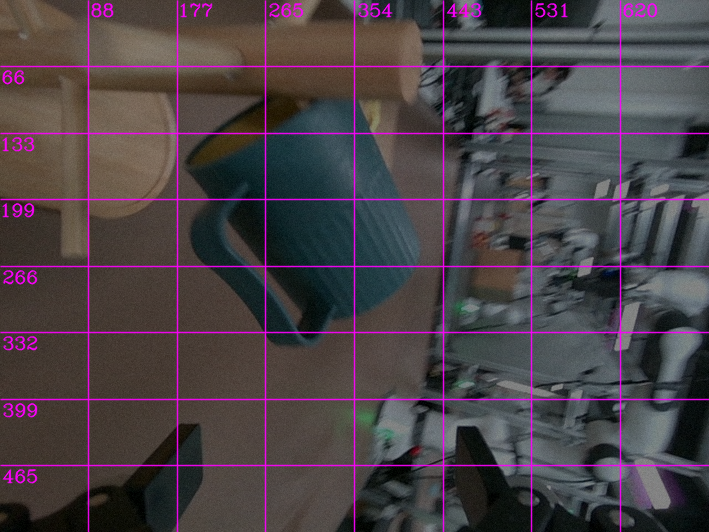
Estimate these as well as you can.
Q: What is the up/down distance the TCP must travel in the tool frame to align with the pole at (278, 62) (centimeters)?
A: Up by 13.3 cm
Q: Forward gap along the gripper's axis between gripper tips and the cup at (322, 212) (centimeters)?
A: 0.9 cm
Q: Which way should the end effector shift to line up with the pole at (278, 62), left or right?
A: Left
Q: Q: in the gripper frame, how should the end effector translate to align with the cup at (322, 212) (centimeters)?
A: Left by 0.4 cm and up by 8.4 cm
